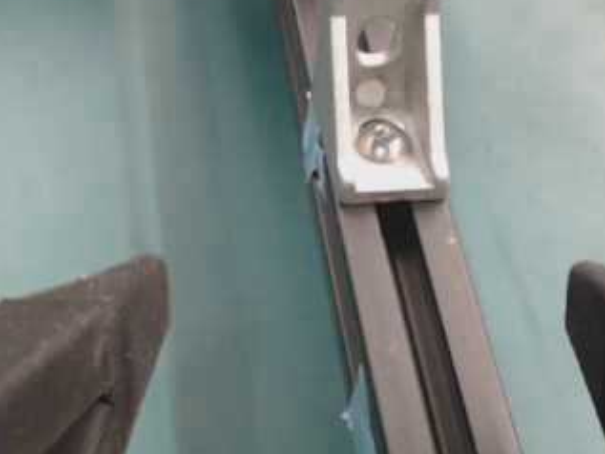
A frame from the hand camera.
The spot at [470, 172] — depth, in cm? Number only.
26.4

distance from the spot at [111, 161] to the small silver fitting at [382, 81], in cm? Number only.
7.1

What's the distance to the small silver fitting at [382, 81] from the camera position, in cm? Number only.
21.1

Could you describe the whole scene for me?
A grey metal bar with a dark groove along it runs from the top of the view to the bottom, over a blue-green surface. A silver bracket with a screw in it sits on the upper part of the bar, and bits of blue material stick out along the bar's left side. Dark gripper fingers show at the left and right edges.

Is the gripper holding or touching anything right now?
No, its dark fingers are apart at the edges of the view and don't appear to be holding anything.

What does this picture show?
It shows a close-up of a grooved metal bar with a silver bracket screwed onto it, above a blue-green surface, with dark gripper fingers on either side.

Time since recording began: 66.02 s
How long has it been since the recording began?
66.02 seconds

